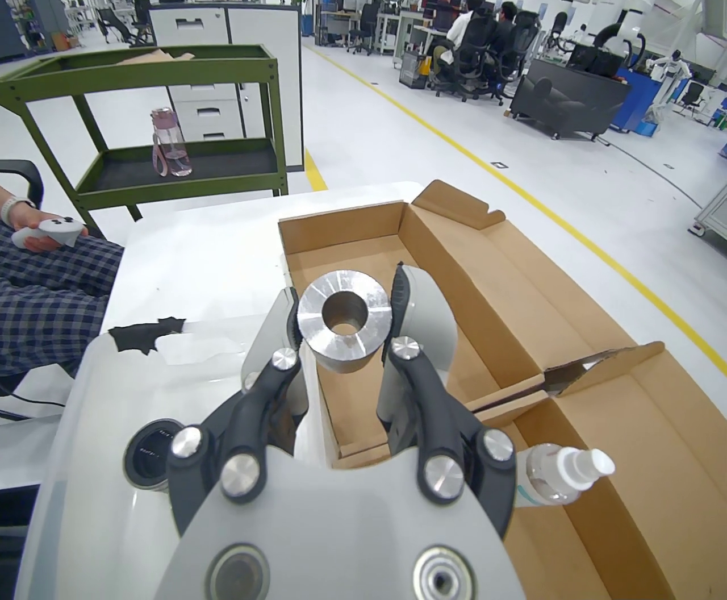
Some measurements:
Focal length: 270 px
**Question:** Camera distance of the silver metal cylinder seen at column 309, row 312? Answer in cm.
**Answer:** Approximately 10.9 cm

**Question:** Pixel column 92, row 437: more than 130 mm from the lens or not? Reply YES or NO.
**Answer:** YES

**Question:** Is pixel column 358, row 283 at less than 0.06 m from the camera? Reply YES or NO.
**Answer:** NO

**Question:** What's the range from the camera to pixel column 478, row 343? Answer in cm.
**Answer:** Approximately 33.7 cm

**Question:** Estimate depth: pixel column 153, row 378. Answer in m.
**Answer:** Approximately 0.298 m

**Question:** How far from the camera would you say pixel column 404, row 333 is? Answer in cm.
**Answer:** Approximately 10.2 cm

